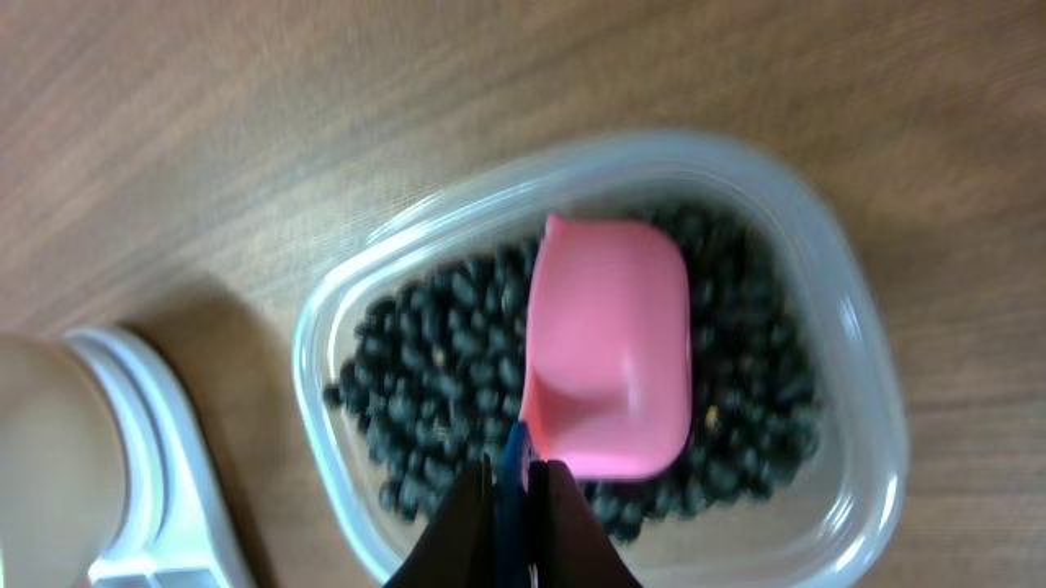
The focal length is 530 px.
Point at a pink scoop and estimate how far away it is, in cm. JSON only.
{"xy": [605, 414], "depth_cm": 12.6}
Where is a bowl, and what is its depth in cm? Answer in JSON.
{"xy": [804, 539], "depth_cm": 18.2}
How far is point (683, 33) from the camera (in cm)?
17.7
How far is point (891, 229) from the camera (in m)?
0.16
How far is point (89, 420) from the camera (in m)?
0.27
